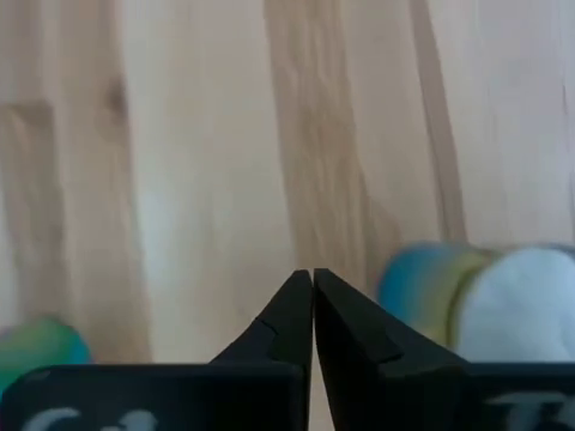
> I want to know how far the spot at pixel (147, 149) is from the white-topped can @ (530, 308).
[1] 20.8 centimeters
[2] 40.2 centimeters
[1]
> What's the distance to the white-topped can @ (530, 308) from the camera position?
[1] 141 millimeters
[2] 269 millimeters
[1]
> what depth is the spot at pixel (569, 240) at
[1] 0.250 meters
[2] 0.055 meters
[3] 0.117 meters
[1]
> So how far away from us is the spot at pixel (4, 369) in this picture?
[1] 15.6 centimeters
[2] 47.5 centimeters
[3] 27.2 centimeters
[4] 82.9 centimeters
[1]
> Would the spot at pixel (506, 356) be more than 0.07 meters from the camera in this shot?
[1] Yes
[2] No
[1]
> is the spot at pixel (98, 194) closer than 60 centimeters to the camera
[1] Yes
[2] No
[1]
